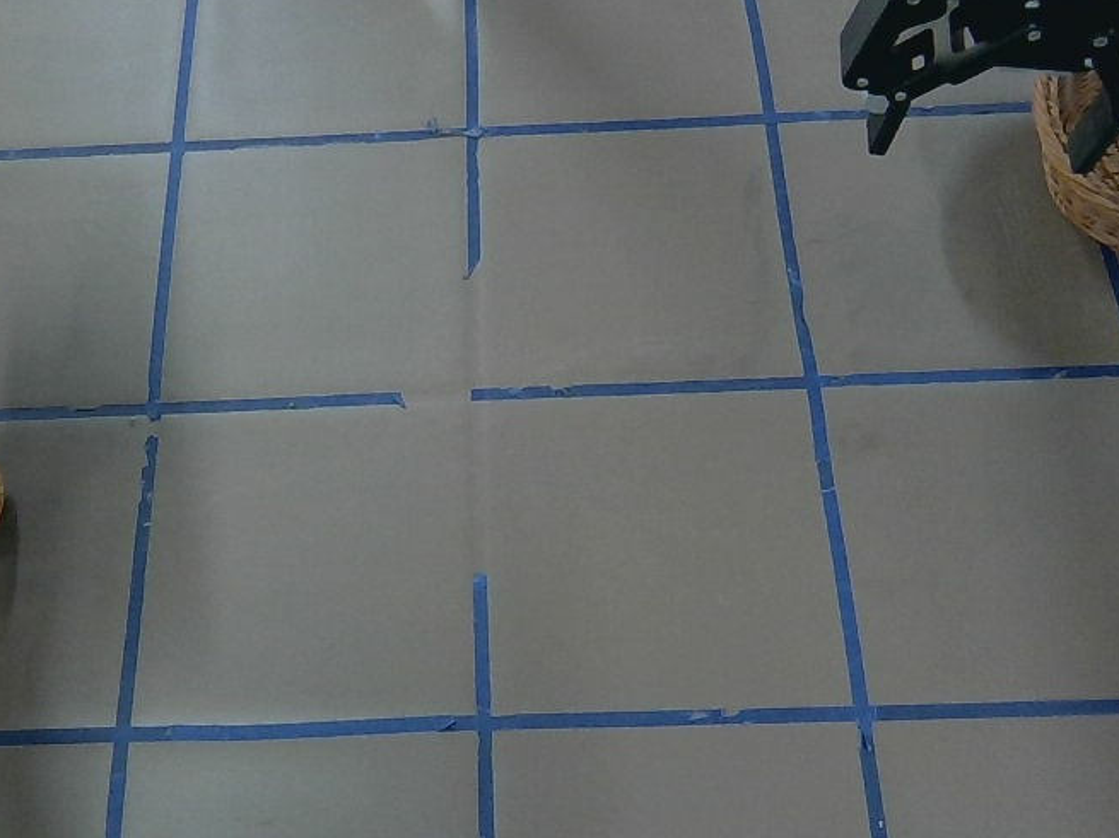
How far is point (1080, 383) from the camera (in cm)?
86.3
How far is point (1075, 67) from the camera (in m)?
0.485
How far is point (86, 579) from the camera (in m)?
0.838
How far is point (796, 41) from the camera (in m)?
0.998
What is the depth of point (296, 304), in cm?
92.6
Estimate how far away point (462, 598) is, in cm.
82.3
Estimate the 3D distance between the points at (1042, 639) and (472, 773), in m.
0.389
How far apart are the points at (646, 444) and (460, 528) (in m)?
0.149
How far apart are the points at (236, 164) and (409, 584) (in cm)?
38.9
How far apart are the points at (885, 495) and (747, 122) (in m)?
0.334
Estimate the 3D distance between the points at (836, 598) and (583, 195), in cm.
36.5
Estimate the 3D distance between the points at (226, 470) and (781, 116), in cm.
53.0
